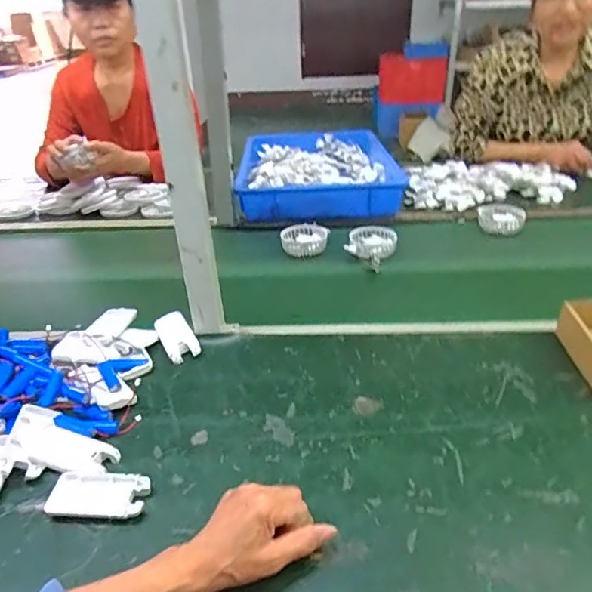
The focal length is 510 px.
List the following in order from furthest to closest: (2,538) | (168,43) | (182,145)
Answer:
(182,145)
(168,43)
(2,538)

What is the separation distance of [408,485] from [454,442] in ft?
0.261

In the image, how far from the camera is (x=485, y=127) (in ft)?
4.275

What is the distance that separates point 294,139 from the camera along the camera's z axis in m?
1.422

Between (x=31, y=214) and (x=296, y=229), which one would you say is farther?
(x=31, y=214)

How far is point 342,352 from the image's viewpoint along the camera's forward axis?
27.15 inches

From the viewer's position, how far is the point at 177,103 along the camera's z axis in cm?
55.4

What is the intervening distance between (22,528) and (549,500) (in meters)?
0.509

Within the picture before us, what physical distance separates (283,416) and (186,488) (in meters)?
0.135

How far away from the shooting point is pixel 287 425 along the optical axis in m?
0.585

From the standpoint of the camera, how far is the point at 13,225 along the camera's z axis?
1170 mm

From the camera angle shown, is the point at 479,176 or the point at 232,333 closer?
the point at 232,333

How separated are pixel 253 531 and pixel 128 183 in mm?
1049

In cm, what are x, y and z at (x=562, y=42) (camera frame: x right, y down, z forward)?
(59.2, -56.4, 112.9)

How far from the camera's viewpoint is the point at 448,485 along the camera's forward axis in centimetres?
50.9

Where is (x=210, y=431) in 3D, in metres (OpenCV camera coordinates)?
(-0.098, 0.156, 0.583)

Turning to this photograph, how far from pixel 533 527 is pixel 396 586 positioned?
144mm

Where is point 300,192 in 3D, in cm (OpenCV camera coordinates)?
(0.8, -21.2, 103.5)

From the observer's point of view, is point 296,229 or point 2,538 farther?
point 296,229

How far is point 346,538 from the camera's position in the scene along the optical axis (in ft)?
1.534

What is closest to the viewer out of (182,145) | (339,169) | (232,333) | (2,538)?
(2,538)

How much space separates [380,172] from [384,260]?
343 mm

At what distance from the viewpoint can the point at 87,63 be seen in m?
1.271
